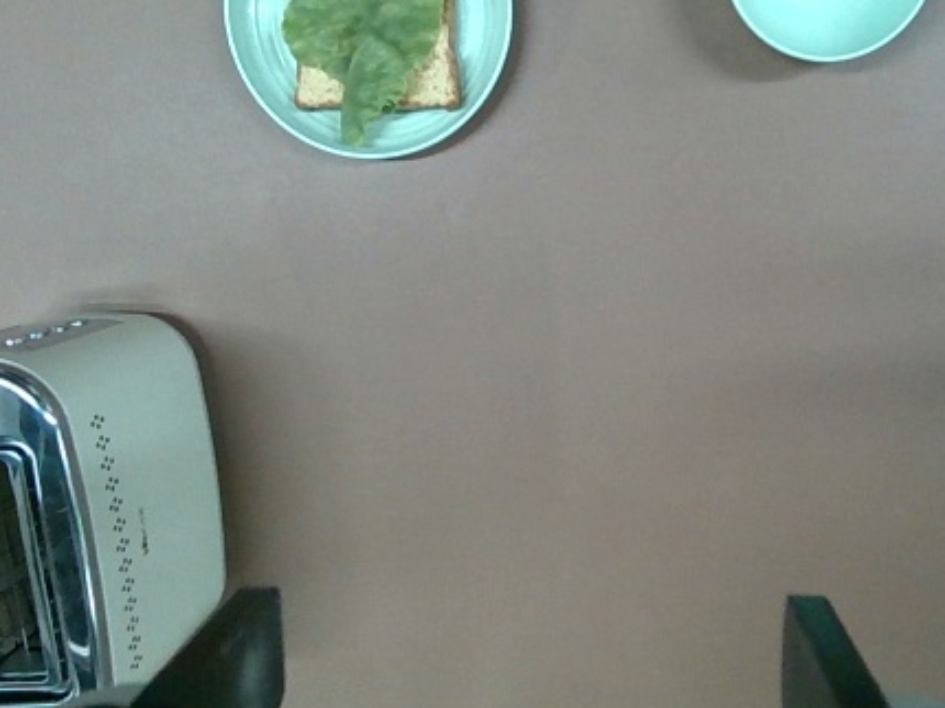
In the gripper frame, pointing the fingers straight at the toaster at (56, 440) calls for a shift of 29.0cm to the left and 3.4cm down.
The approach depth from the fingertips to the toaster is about 31.0cm.
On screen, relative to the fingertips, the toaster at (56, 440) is higher.
